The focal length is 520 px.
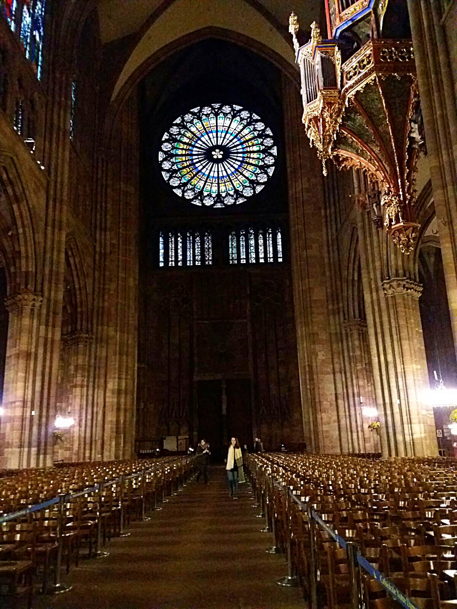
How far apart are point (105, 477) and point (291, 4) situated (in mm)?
22102

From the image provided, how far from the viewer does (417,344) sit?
50.5 feet

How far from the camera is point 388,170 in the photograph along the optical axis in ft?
38.2

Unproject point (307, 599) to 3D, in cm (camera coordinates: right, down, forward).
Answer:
(66, 246, 432)

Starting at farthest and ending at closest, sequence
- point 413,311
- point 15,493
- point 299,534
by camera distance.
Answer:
point 413,311
point 15,493
point 299,534

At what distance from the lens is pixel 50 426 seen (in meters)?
15.5

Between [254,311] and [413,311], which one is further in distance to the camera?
[254,311]

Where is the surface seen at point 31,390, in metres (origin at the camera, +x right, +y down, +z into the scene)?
(-5.77, 2.52, 15.22)

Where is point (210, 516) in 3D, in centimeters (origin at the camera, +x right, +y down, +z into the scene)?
(-32, 369, 902)

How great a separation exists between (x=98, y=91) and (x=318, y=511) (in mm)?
23006

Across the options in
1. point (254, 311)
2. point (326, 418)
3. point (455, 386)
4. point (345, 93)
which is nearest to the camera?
point (345, 93)

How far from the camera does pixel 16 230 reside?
16.0 m

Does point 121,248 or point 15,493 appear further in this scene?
point 121,248

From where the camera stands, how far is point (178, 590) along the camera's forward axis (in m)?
4.66

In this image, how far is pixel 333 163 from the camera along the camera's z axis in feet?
75.3

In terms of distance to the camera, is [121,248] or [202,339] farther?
[202,339]

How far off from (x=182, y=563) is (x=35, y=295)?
39.8ft

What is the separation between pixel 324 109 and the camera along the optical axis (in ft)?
38.3

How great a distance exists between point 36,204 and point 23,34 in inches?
216

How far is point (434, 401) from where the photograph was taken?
2016 centimetres

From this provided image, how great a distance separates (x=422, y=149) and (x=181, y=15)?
57.0 feet

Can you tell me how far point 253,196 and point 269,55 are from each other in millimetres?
9431

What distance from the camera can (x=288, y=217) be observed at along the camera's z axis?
3122cm
